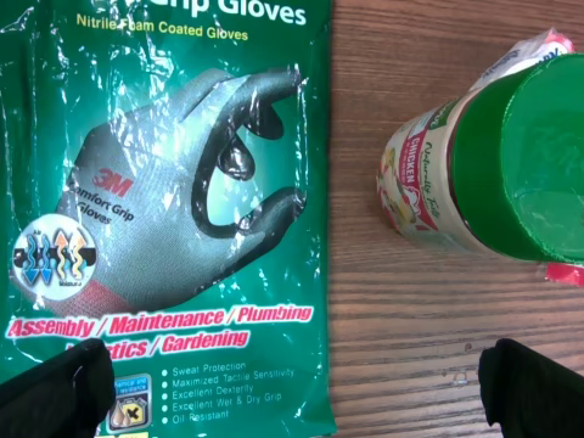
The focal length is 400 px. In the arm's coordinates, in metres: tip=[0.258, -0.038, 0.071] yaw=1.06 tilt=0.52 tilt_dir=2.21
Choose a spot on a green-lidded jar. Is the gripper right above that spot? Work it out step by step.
Green-lidded jar: pixel (522, 177)
Going straight down, the gripper lands at: (260, 302)
Error right in the image ≈ 0.068 m
Error up in the image ≈ 0.048 m
Image right, in the arm's axes = (cos(yaw), sin(yaw)) = (cos(1.06), sin(1.06)) = (0.489, 0.872)
Image up, in the arm's axes = (-sin(yaw), cos(yaw)) = (-0.872, 0.489)
Move = error right · image right + error up · image up = 0.068 · (0.489, 0.872) + 0.048 · (-0.872, 0.489) = (-0.009, 0.083) m
Target = tip + move = (0.258, -0.038) + (-0.009, 0.083) = (0.249, 0.045) m
Distance to move = √((-0.009)² + 0.083²) = 0.083 m
Lined up (within 0.02 m)? 0.083 ≥ 0.02, so no
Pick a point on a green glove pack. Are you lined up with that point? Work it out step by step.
Green glove pack: pixel (159, 95)
Going straight down, the gripper lands at: (260, 302)
Error right in the image ≈ -0.042 m
Error up in the image ≈ 0.083 m
Image right, in the arm's axes = (cos(yaw), sin(yaw)) = (cos(1.06), sin(1.06)) = (0.489, 0.872)
Image up, in the arm's axes = (-sin(yaw), cos(yaw)) = (-0.872, 0.489)
Move = error right · image right + error up · image up = -0.042 · (0.489, 0.872) + 0.083 · (-0.872, 0.489) = (-0.093, 0.004) m
Target = tip + move = (0.258, -0.038) + (-0.093, 0.004) = (0.165, -0.034) m
Distance to move = √((-0.093)² + 0.004²) = 0.093 m
Lined up (within 0.02 m)? 0.093 ≥ 0.02, so no
